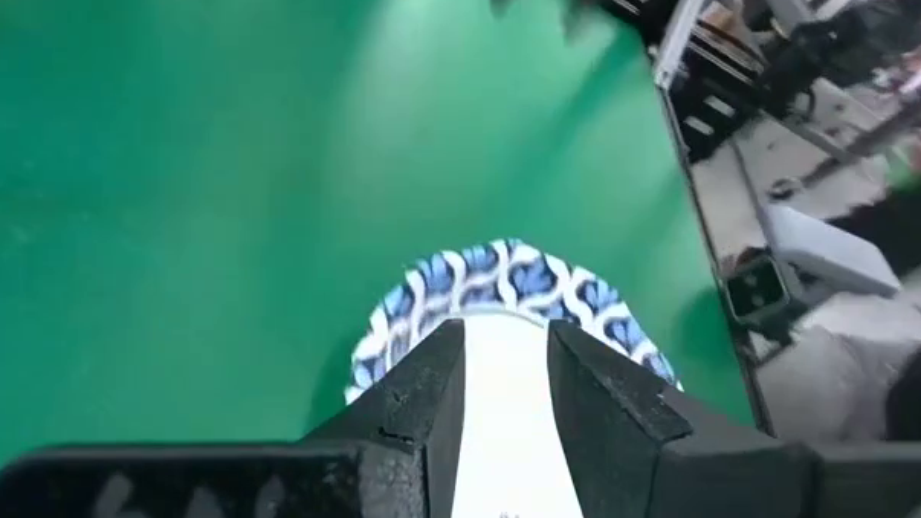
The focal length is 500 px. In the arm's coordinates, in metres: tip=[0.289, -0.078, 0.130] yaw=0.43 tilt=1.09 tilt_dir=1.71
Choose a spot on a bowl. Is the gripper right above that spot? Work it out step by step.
Bowl: pixel (495, 286)
Where the gripper would land: (332, 477)
Error right in the image ≈ 0.063 m
Error up in the image ≈ 0.093 m
Image right, in the arm's axes = (cos(yaw), sin(yaw)) = (cos(0.43), sin(0.43)) = (0.909, 0.417)
Image up, in the arm's axes = (-sin(yaw), cos(yaw)) = (-0.417, 0.909)
Move = error right * image right + error up * image up = 0.063 * (0.909, 0.417) + 0.093 * (-0.417, 0.909) = (0.018, 0.111) m
Goal = tip + move = (0.289, -0.078) + (0.018, 0.111) = (0.307, 0.033) m
Distance to move = sqrt(0.018^2 + 0.111^2) = 0.112 m
Lined up (within 0.02 m)? 0.112 >= 0.02, so no
